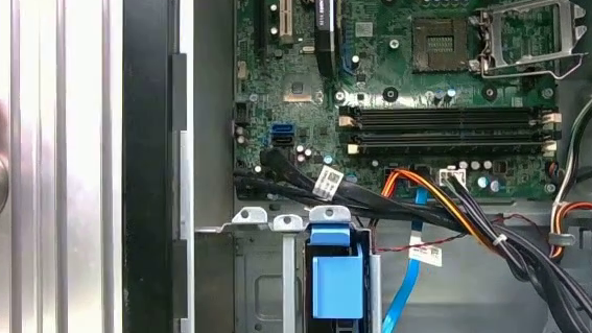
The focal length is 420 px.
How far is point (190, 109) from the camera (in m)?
0.170
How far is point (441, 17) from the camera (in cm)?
31.6
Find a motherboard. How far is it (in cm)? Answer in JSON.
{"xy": [362, 79], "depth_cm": 31.7}
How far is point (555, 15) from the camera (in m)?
0.303
